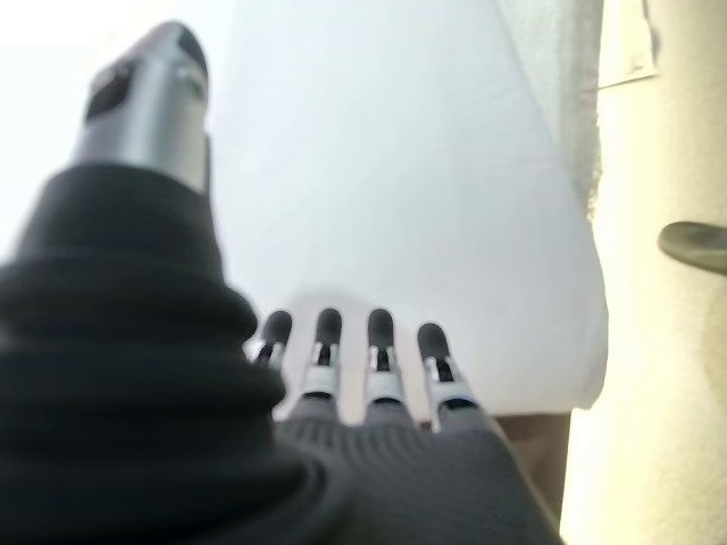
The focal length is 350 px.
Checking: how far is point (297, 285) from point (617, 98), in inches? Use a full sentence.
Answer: Going straight from point (297, 285) to point (617, 98) covers 29.6 inches.
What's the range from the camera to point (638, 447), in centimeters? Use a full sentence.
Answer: The range from the camera to point (638, 447) is 45.3 centimeters.
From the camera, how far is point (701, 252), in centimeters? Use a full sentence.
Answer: Measured from the camera, point (701, 252) is 51.8 centimeters away.
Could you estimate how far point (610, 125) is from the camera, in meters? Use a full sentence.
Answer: Looking through the camera, point (610, 125) is about 0.673 meters away.
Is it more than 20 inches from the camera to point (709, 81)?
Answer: yep
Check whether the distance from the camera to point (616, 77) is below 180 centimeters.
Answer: yep
